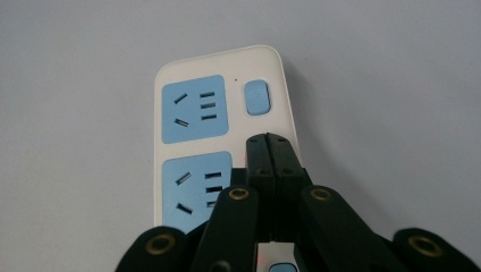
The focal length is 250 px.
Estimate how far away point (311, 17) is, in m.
0.16
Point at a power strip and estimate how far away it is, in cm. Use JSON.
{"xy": [221, 98], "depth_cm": 12.5}
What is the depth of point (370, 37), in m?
0.15
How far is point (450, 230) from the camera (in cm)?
11.4
